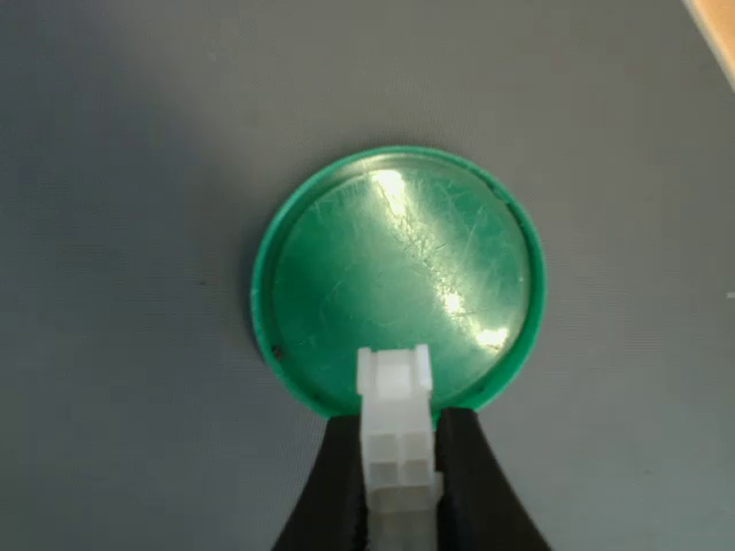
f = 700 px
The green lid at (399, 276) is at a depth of 8.0 inches.
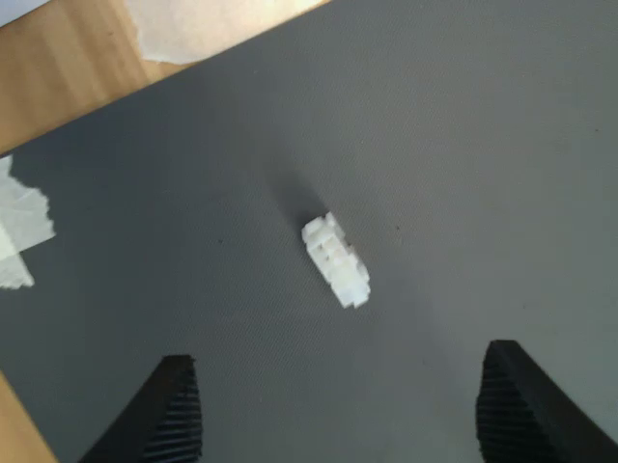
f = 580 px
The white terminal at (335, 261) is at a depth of 7.5 inches.
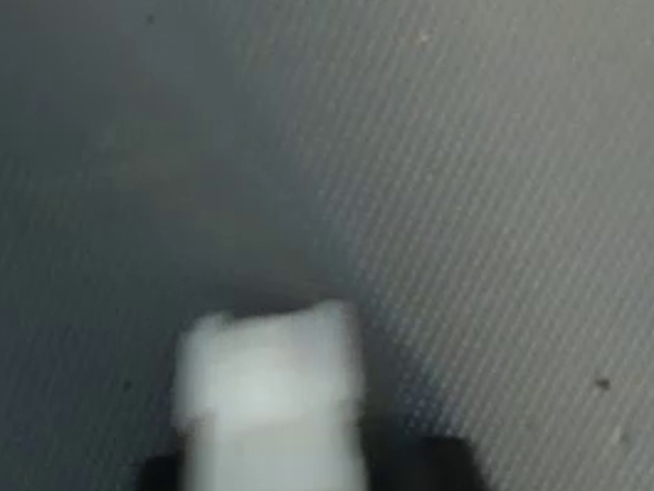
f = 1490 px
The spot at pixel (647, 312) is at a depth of 4.6 inches.
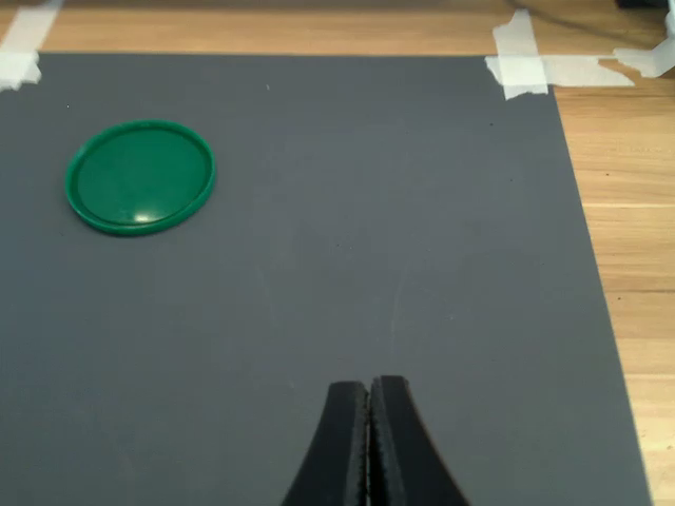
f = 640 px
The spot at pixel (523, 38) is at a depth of 18.4 inches.
